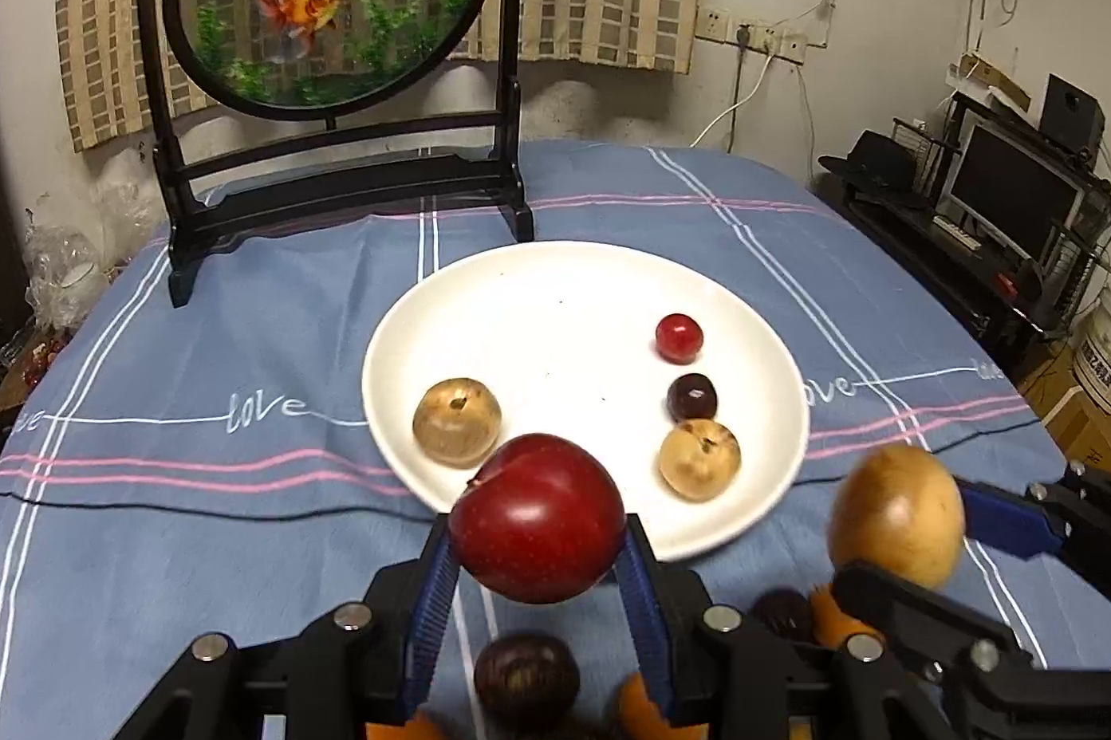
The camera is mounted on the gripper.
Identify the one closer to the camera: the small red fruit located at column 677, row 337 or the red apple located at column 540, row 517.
The red apple
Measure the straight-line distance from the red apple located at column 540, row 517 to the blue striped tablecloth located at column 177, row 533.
23.0 centimeters
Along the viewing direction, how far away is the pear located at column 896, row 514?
9.3 centimeters
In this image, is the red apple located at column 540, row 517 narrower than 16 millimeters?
No
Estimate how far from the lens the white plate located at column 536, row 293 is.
35.2 centimeters
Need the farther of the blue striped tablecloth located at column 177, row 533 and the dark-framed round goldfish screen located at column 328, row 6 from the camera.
The dark-framed round goldfish screen
